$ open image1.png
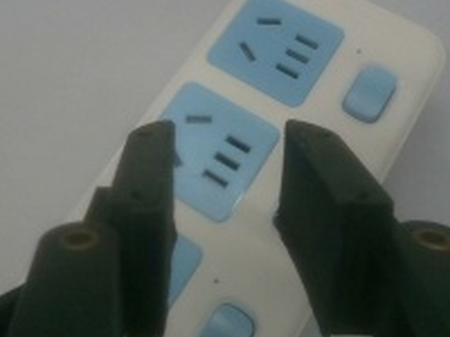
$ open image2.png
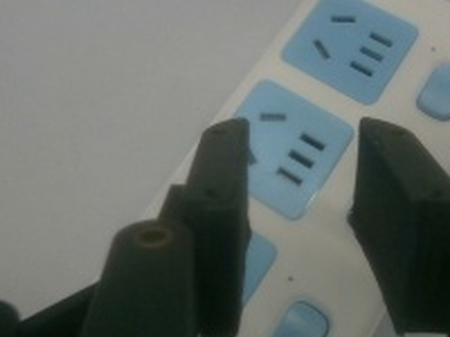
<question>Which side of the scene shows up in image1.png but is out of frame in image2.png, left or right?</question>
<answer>right</answer>
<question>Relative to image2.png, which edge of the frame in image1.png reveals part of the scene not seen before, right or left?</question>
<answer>right</answer>
